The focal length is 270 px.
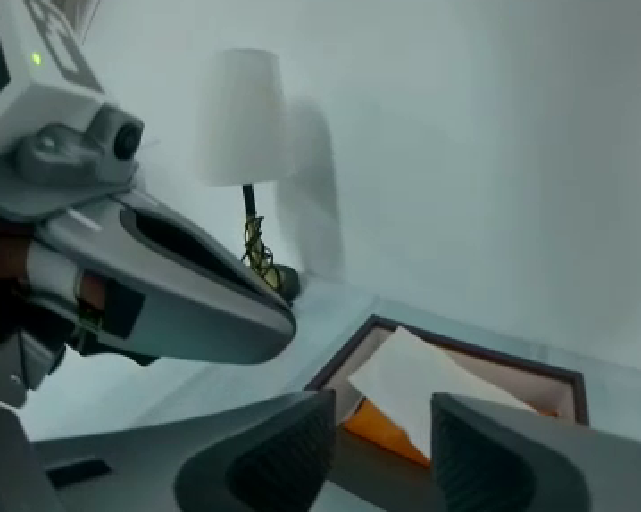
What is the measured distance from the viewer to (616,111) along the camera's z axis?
155mm

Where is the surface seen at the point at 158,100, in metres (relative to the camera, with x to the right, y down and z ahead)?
(-0.549, -0.494, 0.783)

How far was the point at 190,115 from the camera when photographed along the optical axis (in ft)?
2.189

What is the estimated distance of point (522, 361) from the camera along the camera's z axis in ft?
0.592

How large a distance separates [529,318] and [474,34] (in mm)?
377

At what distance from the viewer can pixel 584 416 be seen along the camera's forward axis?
0.391 ft

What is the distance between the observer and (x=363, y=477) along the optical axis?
0.562 feet

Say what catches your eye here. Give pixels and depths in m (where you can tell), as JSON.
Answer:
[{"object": "box", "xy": [524, 377], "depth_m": 0.174}, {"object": "tissue", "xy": [416, 377]}]

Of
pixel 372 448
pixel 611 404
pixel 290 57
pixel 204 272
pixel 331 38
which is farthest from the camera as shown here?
pixel 290 57

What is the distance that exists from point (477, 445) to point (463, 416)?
12 mm

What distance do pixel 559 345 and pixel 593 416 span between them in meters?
0.114

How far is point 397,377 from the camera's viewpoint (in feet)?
0.493

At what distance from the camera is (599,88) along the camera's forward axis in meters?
0.160

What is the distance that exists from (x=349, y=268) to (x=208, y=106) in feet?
1.083

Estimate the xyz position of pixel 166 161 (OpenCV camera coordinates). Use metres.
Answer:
(-0.515, -0.305, 0.845)

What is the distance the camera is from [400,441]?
0.147 metres

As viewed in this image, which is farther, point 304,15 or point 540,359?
point 304,15

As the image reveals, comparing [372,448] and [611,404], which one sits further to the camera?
[611,404]
